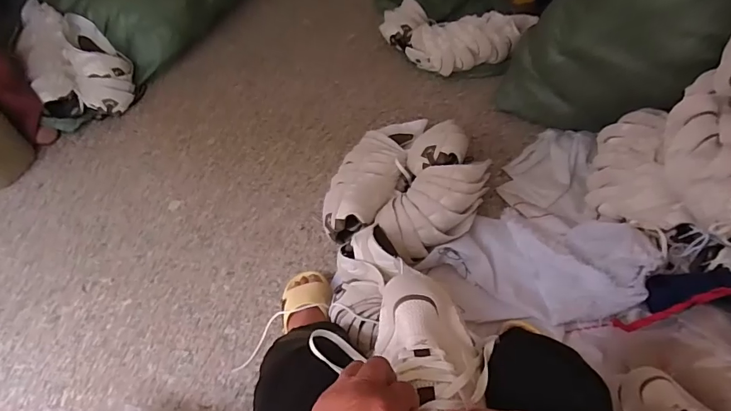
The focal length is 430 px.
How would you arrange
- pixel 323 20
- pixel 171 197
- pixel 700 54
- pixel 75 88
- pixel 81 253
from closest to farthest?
pixel 700 54 → pixel 81 253 → pixel 171 197 → pixel 75 88 → pixel 323 20

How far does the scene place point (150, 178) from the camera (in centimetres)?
119.9

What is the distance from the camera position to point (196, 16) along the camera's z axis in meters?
1.501

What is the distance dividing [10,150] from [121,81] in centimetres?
35.4

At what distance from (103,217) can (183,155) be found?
27.0 centimetres

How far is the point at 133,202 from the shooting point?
1140 mm

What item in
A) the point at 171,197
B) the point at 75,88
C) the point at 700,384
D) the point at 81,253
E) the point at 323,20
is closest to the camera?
the point at 700,384

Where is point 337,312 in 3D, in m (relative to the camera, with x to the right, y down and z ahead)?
(-0.053, 0.203, 0.816)

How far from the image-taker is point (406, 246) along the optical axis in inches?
37.01

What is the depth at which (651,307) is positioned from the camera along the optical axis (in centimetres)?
83.1

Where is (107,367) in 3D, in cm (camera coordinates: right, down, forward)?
(-52.4, 32.8, 86.9)

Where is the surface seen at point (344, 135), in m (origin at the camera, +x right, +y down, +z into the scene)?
(-0.062, -0.208, 1.263)

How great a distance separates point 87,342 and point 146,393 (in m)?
0.185

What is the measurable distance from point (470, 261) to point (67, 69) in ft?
4.299

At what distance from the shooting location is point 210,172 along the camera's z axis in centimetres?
119.4

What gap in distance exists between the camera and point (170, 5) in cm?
144.6

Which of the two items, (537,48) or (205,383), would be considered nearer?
(205,383)

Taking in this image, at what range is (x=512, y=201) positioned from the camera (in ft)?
3.600

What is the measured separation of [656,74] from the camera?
86.0 centimetres

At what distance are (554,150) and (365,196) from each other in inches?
21.80

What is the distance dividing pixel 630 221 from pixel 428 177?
0.419m

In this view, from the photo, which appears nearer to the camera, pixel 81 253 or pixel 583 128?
pixel 81 253

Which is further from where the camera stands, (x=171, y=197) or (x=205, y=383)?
(x=171, y=197)
